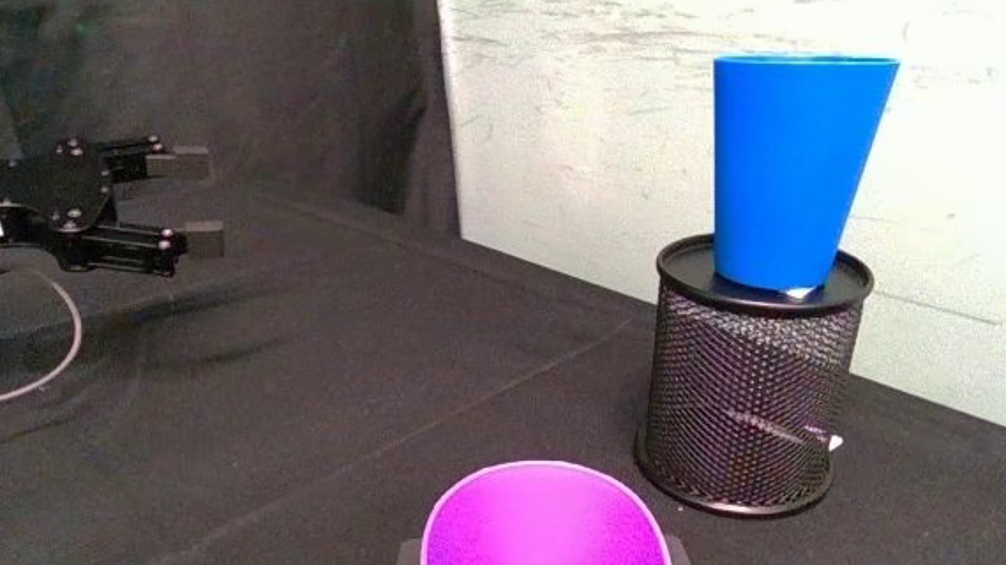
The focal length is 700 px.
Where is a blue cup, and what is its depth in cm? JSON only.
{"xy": [795, 115], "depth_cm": 23.4}
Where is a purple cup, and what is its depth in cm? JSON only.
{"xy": [544, 557], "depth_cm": 17.1}
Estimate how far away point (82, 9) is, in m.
0.719
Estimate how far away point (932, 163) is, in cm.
57.6
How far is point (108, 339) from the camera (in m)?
0.463
